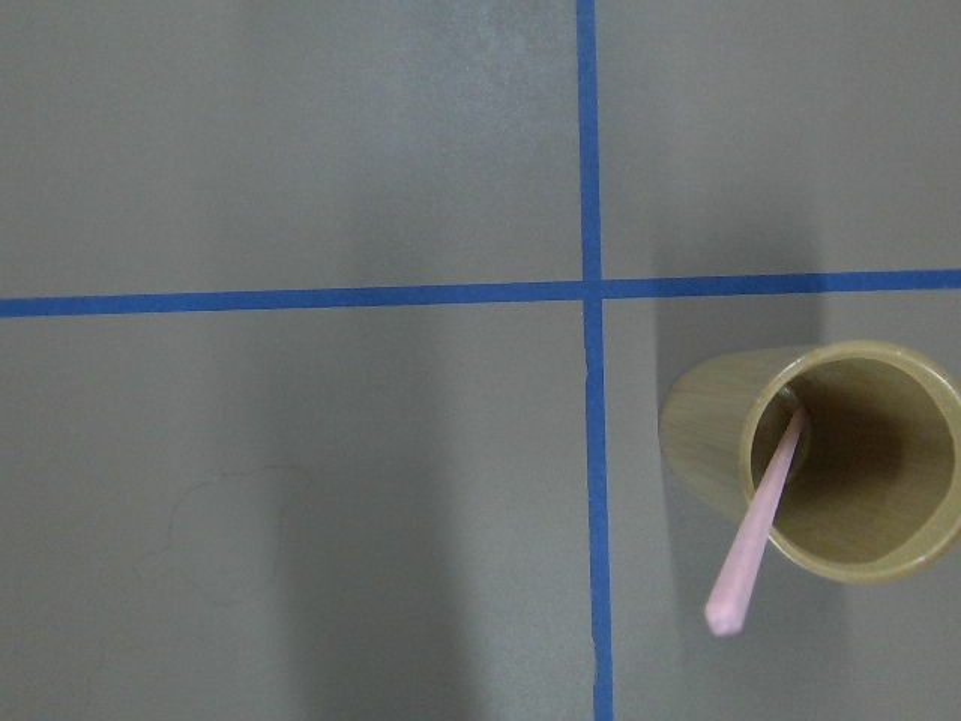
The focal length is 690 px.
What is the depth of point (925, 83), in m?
0.354
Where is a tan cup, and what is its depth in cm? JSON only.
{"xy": [868, 511], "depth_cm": 26.8}
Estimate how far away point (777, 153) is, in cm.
35.7
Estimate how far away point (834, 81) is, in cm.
35.6
